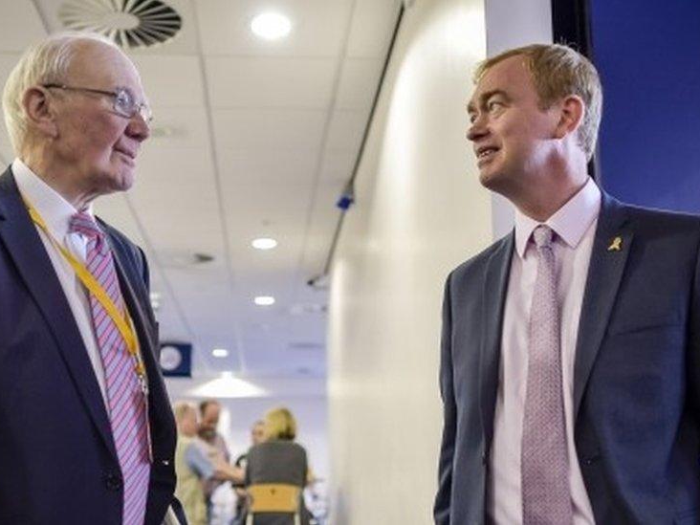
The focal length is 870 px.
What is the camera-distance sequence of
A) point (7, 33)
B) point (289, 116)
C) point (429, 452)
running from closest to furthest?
point (429, 452), point (7, 33), point (289, 116)

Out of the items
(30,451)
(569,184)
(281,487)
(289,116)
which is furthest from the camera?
(281,487)

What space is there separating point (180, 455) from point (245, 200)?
188cm

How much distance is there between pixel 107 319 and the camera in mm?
1505

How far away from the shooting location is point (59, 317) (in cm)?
139

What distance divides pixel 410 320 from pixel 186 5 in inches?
63.5

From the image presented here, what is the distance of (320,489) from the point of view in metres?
15.3

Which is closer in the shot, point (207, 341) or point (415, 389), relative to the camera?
point (415, 389)

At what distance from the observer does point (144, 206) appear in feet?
21.2

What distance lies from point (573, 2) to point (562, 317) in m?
1.05

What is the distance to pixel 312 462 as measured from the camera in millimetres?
17234

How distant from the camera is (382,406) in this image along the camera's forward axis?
439 cm

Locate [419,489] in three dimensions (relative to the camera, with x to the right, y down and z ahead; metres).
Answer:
(0.25, 0.82, 3.17)

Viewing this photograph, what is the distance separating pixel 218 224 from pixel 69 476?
5.76 meters

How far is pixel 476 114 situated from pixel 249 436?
1556 centimetres

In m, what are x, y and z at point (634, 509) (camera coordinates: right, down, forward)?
(0.43, 0.38, 1.35)

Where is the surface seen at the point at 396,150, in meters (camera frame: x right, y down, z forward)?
(0.21, -0.51, 4.02)

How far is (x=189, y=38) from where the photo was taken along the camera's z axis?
3.94 metres

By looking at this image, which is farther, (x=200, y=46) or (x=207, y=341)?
(x=207, y=341)

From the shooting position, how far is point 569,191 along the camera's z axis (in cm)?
173

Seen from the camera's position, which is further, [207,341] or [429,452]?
[207,341]

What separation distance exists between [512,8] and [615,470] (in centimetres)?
141

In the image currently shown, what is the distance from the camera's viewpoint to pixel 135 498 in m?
1.45
